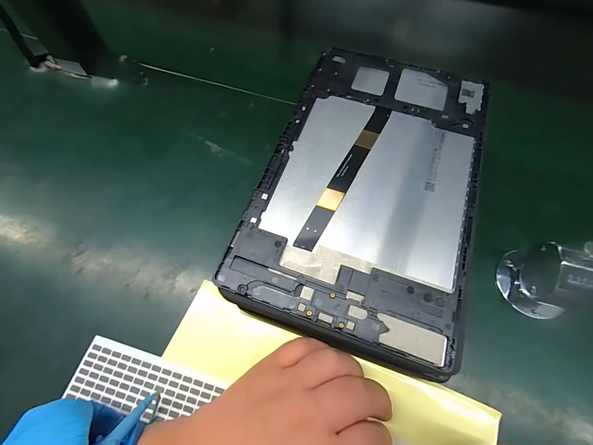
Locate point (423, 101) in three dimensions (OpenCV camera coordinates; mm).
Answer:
(107, -102, 246)

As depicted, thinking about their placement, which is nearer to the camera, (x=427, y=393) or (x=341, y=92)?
(x=427, y=393)

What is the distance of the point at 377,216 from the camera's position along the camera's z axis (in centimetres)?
20.7

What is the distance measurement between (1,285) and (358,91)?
12.99 inches

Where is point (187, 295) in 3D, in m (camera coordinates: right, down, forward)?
(-0.088, 0.058, 0.234)

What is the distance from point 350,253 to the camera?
19.5cm

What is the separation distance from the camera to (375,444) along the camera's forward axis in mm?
159

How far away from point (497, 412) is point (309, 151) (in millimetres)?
228

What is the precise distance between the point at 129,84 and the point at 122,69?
0.86 inches

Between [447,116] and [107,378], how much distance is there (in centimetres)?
32.8

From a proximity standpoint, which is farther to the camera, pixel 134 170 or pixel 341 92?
pixel 134 170

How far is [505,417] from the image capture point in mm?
202

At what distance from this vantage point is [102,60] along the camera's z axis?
332 millimetres

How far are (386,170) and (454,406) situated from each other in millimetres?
171

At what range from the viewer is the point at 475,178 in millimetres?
215

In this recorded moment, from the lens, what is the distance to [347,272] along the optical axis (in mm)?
186

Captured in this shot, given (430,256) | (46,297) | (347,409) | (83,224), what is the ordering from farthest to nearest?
(83,224) > (46,297) > (430,256) > (347,409)

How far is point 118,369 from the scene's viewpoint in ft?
0.697

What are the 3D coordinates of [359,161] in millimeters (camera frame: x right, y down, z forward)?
(48, -46, 221)

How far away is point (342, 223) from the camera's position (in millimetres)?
204

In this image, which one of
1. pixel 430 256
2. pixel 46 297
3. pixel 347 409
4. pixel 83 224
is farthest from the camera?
pixel 83 224

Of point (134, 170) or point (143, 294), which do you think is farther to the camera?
point (134, 170)

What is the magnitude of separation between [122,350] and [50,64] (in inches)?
13.36
